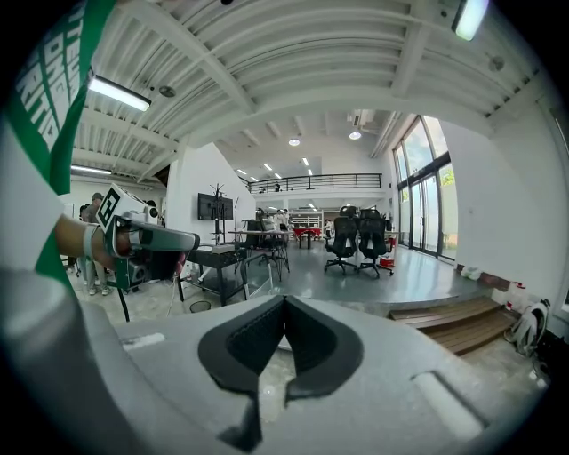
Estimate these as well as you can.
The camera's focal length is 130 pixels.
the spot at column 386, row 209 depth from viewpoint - 5.76 meters
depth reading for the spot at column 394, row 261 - 2.42 meters
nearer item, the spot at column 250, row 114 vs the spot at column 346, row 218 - The spot at column 250, row 114
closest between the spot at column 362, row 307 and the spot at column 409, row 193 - The spot at column 362, row 307
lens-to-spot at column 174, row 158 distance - 2.26 meters
